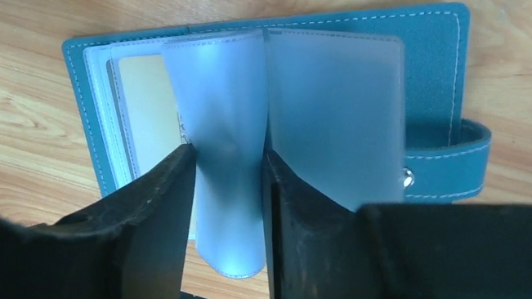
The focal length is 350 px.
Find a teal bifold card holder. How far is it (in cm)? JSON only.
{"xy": [329, 87], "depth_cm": 12.1}
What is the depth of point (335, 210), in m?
0.08
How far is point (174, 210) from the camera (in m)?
0.11
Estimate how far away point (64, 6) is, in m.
0.15
